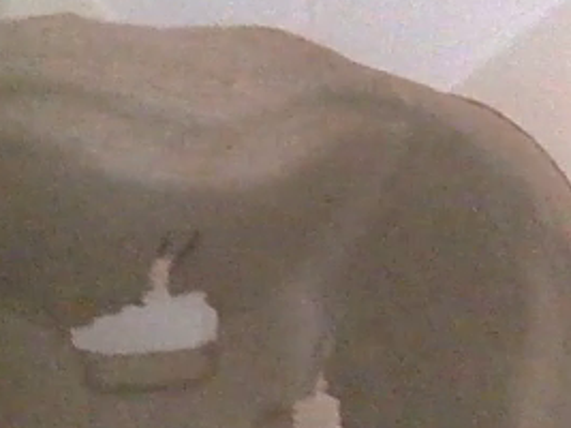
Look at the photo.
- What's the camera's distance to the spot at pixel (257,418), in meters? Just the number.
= 0.142
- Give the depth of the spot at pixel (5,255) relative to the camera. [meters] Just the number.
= 0.130
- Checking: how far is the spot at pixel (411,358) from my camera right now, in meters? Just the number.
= 0.137
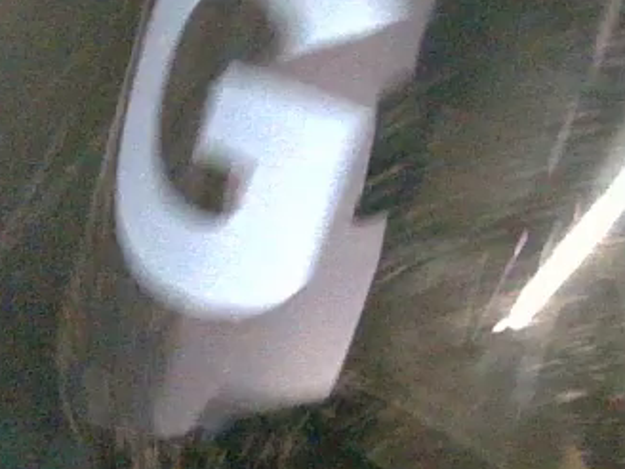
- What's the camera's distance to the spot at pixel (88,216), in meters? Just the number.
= 0.113
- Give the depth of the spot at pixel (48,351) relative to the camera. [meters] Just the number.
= 0.112
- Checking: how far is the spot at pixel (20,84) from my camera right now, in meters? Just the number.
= 0.109
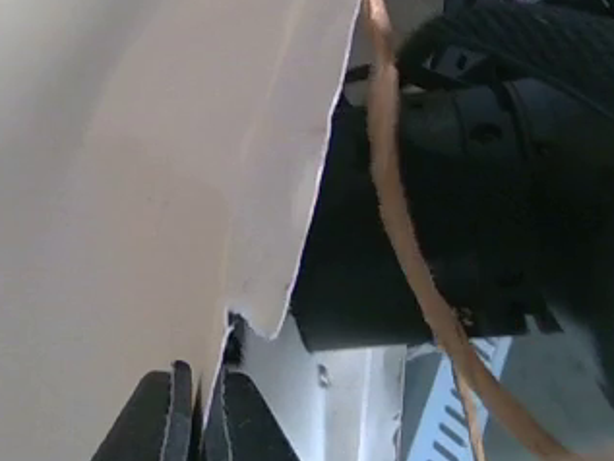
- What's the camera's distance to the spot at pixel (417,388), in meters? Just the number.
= 0.430
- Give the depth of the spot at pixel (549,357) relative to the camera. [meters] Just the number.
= 0.496
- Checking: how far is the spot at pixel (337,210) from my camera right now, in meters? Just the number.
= 0.158
